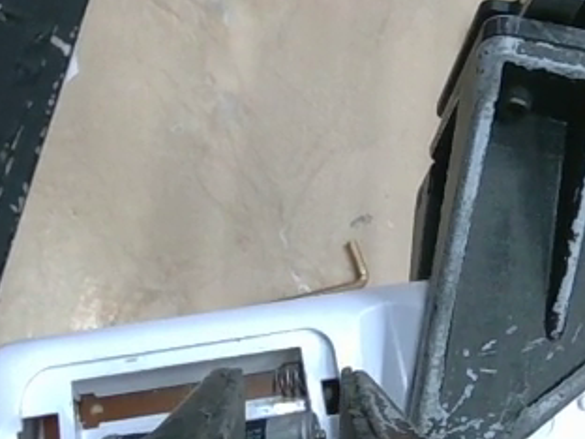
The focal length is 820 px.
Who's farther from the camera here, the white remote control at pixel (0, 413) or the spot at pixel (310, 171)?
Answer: The spot at pixel (310, 171).
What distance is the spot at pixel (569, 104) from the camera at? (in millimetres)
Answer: 158 mm.
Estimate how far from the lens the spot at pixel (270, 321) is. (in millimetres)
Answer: 162 mm.
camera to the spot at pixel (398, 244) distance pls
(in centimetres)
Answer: 37.4 cm.
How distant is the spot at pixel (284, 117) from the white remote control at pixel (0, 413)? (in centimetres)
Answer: 24.4 cm.
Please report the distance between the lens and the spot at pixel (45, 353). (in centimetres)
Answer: 16.0 cm.
